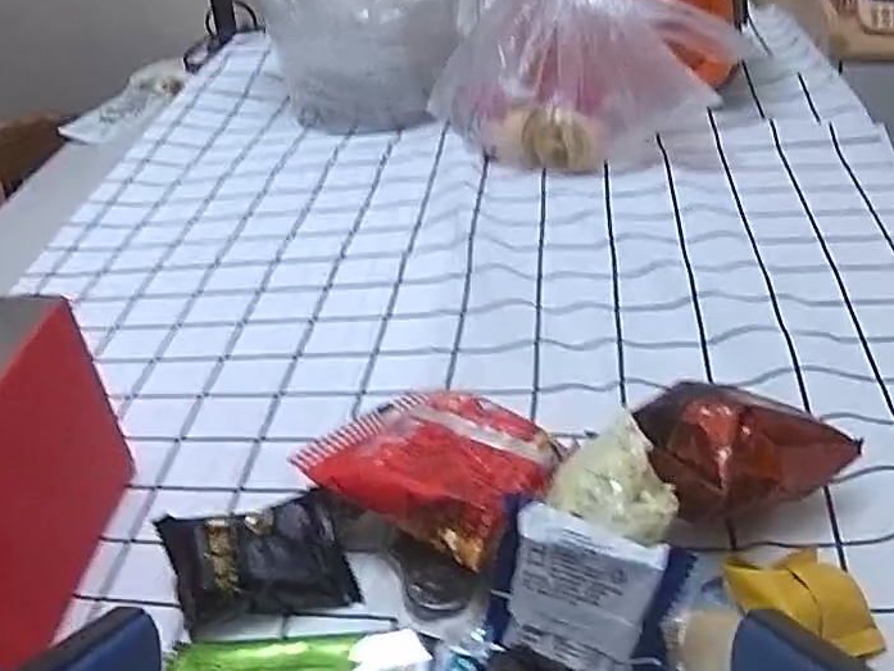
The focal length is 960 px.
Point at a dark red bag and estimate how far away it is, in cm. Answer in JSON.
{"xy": [742, 447], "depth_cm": 36.0}
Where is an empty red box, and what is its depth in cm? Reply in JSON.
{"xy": [22, 471], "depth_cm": 38.0}
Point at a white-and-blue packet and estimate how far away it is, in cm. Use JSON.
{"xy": [581, 586], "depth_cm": 33.0}
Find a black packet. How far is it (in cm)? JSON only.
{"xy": [258, 569], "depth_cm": 38.4}
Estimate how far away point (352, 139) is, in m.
0.818
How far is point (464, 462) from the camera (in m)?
0.404
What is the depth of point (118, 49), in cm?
118.8
